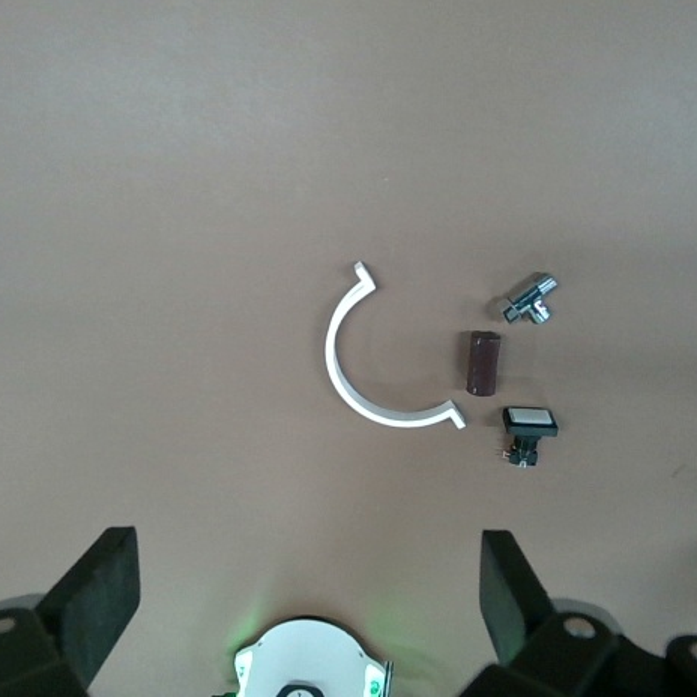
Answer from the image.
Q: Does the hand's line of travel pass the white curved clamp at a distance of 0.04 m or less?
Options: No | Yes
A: No
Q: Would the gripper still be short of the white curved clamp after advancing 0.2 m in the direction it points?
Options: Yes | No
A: Yes
